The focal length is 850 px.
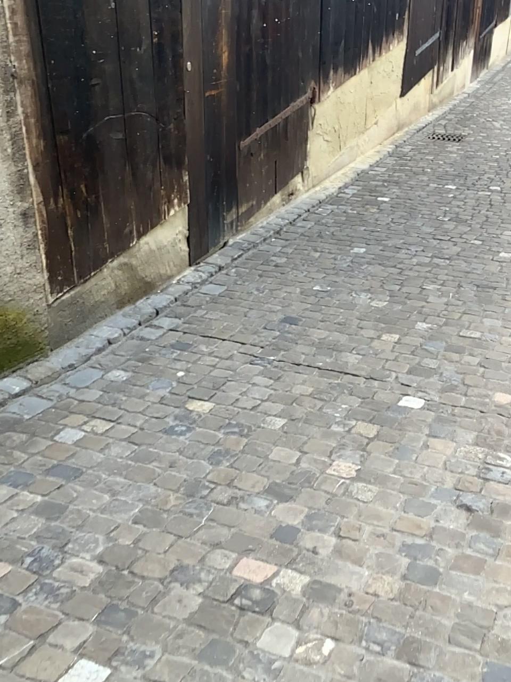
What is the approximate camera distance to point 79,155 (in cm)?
354

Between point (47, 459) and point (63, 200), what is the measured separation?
113cm

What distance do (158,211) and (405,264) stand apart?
1477mm

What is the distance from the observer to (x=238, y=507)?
8.63 ft

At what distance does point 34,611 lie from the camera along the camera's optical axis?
7.12 ft

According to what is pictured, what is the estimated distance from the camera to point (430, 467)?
9.36ft

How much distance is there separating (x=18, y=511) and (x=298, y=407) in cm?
113

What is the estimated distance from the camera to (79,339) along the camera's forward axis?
3.84m

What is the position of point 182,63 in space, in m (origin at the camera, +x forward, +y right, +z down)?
(4.27, -0.37, -1.40)

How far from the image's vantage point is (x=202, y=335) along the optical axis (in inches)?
155

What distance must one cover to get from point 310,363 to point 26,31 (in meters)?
1.71

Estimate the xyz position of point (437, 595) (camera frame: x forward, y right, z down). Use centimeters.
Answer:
(224, 48, 67)

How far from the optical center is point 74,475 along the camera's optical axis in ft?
9.17

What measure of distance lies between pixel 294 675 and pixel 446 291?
2871mm

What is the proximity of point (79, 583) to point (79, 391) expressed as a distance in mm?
1202

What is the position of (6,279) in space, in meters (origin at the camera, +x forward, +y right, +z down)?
(3.26, -0.94, -0.23)

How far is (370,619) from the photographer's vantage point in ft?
7.08

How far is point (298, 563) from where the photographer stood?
2.37m
